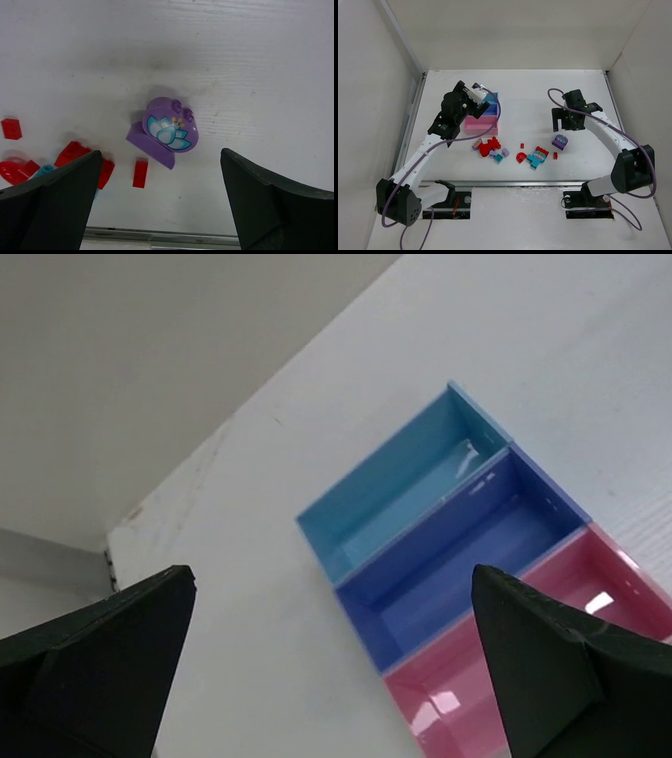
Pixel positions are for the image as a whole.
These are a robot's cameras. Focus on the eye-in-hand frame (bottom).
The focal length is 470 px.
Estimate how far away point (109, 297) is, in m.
0.42
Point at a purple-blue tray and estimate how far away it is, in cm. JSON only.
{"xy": [464, 554], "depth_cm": 37.9}
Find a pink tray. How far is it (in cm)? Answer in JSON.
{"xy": [466, 683], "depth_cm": 34.7}
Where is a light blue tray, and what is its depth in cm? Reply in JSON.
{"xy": [404, 476], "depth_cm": 41.1}
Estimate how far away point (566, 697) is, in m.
0.09
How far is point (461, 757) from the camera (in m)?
0.32
